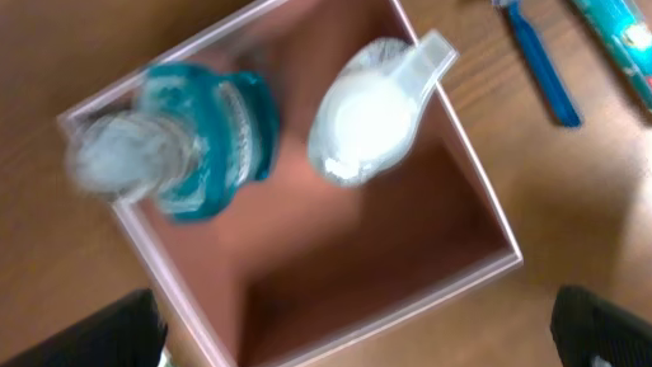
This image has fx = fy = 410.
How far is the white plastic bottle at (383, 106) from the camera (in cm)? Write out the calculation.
Actual size ≈ 3.7 cm
Opposite edges: (334, 81), (419, 124)
Apparent size = √((419 - 334)² + (124 - 81)²) = 95 px
Distance from the camera = focal length · actual size / apparent size = 410 · 3.7 / 95 = 16.0 cm
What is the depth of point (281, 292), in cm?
34.1
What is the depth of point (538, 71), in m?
0.305
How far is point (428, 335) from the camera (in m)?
0.344
